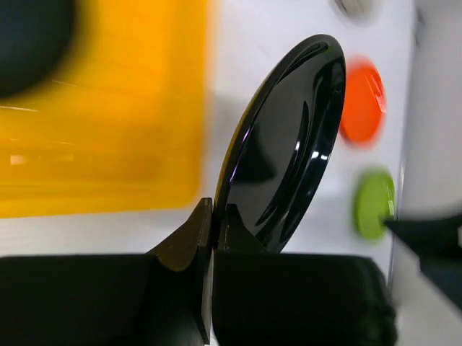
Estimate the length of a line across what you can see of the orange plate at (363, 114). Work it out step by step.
Actual size: about 15.1 cm
Edges: (359, 144), (369, 61)
Size in the image = sqrt((369 - 359)^2 + (144 - 61)^2) = 84 px
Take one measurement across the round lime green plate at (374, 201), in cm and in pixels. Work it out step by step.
Actual size: about 14.2 cm
Edges: (374, 171), (374, 238)
Size in the image = 238 - 171 = 67 px
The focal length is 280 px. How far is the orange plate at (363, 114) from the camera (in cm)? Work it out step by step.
Depth = focal length * actual size / size in the image = 280 * 15.1 / 84 = 50.3 cm
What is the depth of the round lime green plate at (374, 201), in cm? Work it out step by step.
Depth = focal length * actual size / size in the image = 280 * 14.2 / 67 = 59.3 cm
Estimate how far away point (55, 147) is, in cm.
23.0
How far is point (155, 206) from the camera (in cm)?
23.7
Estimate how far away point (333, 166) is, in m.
0.482
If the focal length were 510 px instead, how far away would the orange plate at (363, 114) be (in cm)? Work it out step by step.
Depth = focal length * actual size / size in the image = 510 * 15.1 / 84 = 91.7 cm
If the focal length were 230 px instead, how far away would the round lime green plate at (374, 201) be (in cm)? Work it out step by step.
Depth = focal length * actual size / size in the image = 230 * 14.2 / 67 = 48.7 cm
